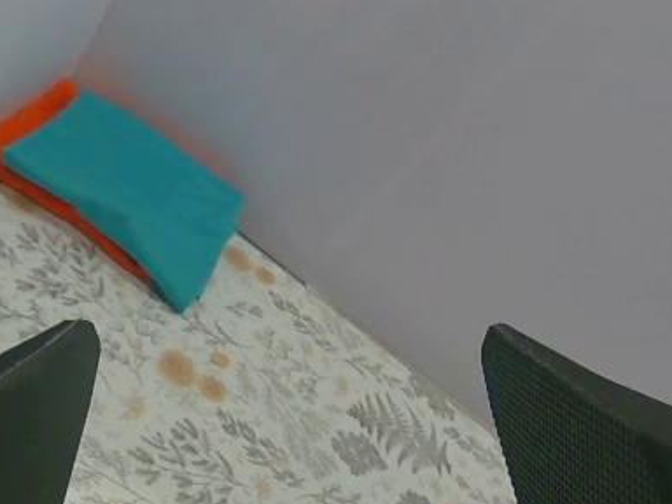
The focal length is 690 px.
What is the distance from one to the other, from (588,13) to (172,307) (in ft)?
1.64

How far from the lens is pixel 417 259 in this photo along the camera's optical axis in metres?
0.85

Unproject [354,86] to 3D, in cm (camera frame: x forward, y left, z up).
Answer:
(75.8, -1.9, 18.1)

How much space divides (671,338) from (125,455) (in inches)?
25.18

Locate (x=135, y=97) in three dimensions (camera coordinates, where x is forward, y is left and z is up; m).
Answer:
(0.808, 0.240, 0.185)

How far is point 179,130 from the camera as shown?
0.82 m

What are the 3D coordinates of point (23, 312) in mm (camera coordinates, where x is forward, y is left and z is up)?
(571, 268, -52)

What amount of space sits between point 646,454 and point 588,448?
1.6cm

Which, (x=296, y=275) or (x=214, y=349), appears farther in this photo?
(x=296, y=275)

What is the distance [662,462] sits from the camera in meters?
0.08

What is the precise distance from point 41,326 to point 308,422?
0.29 m

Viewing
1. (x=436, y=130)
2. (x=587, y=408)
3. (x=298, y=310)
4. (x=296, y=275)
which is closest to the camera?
(x=587, y=408)

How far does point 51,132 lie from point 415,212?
1.359 ft

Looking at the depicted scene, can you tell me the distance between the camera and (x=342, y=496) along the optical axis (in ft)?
2.21

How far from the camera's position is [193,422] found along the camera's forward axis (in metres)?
0.61

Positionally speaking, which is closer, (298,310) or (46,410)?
(46,410)

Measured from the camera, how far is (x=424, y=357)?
0.92 metres

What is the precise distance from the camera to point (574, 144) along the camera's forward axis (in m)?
0.74

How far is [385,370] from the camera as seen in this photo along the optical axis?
0.86m

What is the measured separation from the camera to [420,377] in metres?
0.90

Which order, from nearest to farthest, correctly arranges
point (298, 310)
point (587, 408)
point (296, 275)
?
point (587, 408)
point (298, 310)
point (296, 275)

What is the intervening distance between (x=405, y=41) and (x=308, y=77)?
0.11 m

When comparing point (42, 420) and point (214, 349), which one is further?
point (214, 349)
